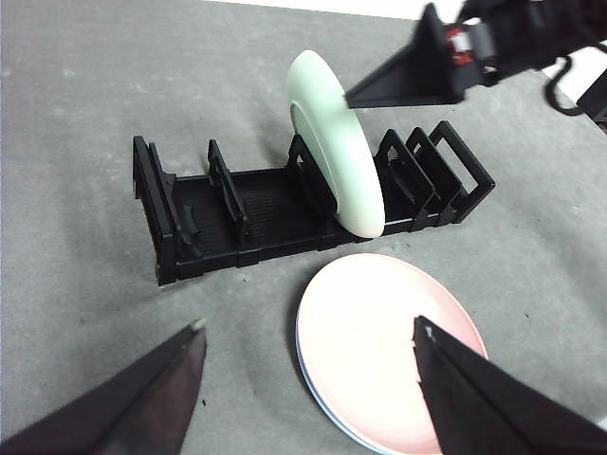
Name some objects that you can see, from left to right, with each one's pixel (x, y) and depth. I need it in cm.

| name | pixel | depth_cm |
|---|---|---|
| black dish rack | [198, 225] | 45.2 |
| light green plate | [332, 132] | 35.4 |
| pink plate | [356, 317] | 44.7 |

